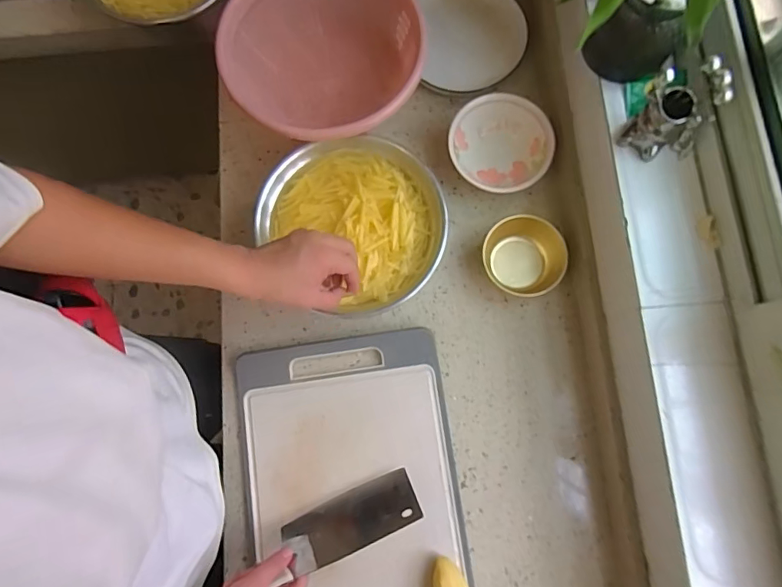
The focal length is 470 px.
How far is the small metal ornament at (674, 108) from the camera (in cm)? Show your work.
Opposite edges: (718, 55), (638, 156)
Real size: about 14.4 cm
Apparent size = sqrt((718 - 638)^2 + (156 - 55)^2) = 129 px
Depth = focal length * real size / apparent size = 470 * 14.4 / 129 = 52.5 cm
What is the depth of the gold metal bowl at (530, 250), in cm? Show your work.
Opposite edges: (481, 255), (568, 255)
Real size: about 12.5 cm
Apparent size = 568 - 481 = 87 px
Depth = focal length * real size / apparent size = 470 * 12.5 / 87 = 67.5 cm
